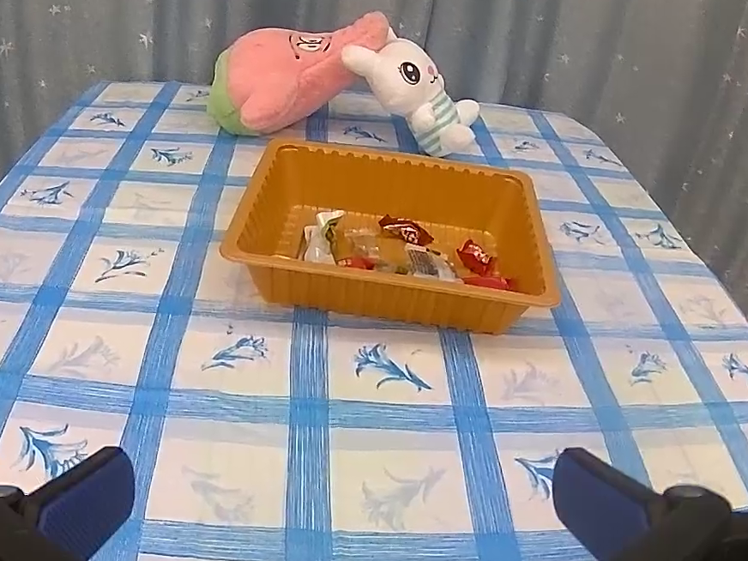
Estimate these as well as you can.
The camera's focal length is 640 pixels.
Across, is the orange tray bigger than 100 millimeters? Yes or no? Yes
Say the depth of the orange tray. About 653 millimeters
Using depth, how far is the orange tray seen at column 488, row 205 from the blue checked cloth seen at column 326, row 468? About 354 millimeters
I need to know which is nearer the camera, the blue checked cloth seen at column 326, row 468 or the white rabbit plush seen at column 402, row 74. The blue checked cloth
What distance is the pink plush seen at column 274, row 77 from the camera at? About 742 millimeters
